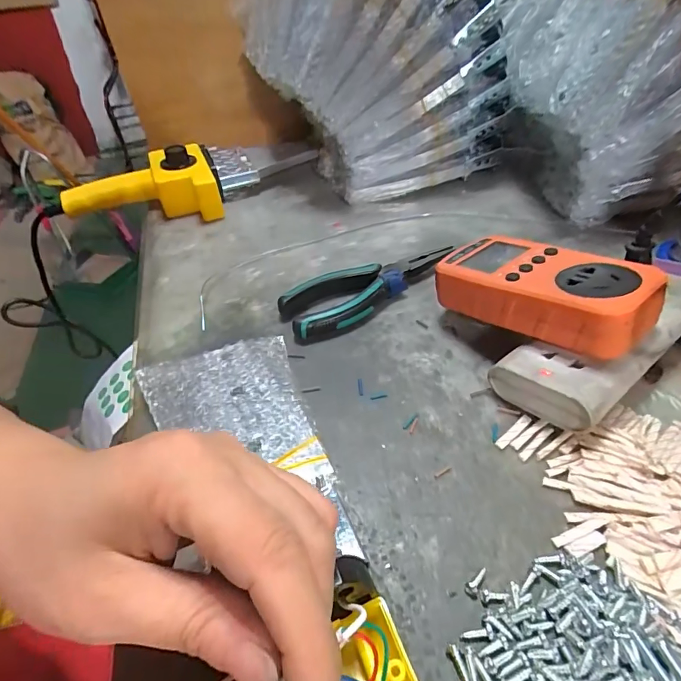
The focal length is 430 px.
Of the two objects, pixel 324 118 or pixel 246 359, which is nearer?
pixel 246 359

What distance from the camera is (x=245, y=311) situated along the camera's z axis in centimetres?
35.0

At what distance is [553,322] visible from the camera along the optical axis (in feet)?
0.82

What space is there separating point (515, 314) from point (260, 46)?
1.330 feet

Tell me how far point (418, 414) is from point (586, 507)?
0.323ft

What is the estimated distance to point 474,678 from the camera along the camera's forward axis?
171 mm

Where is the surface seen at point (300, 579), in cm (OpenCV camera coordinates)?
(-1.0, 6.3, 11.3)

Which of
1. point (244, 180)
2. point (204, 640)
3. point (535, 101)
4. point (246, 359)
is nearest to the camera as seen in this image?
point (204, 640)

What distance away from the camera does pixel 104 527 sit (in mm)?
121

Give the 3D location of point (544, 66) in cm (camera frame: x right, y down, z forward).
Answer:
(17.8, -24.0, 37.8)

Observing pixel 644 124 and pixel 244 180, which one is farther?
pixel 244 180

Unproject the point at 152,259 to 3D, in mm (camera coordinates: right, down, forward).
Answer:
(-178, -77, 411)

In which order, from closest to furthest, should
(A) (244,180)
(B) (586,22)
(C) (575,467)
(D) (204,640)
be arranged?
(D) (204,640) → (C) (575,467) → (B) (586,22) → (A) (244,180)

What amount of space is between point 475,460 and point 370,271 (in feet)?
0.57

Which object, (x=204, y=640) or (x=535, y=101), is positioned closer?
(x=204, y=640)

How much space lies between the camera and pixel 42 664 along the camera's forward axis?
12.86 inches

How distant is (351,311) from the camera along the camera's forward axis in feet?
1.05

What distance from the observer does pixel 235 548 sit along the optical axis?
0.369ft

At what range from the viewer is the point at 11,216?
2.06 m

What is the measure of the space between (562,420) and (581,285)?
78 mm

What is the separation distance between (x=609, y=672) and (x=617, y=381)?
13.5 cm

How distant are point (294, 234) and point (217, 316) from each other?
13.1 centimetres

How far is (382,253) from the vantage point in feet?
1.30
